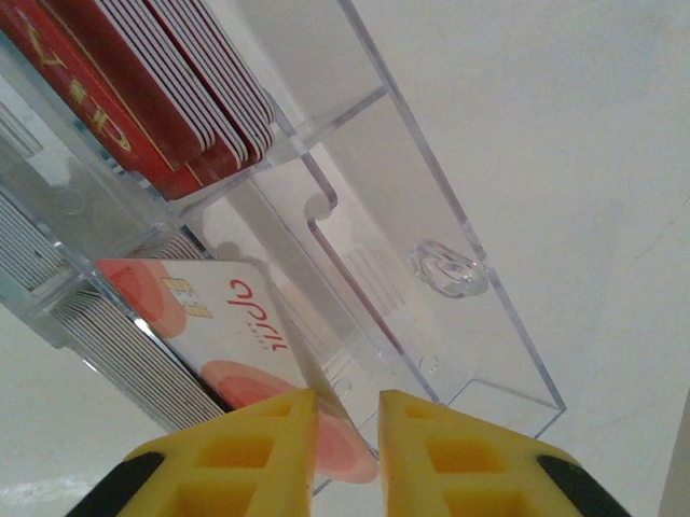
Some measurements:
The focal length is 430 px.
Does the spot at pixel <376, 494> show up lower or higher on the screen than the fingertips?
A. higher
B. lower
B
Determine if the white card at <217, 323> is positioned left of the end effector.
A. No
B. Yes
B
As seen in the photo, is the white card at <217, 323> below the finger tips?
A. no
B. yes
A
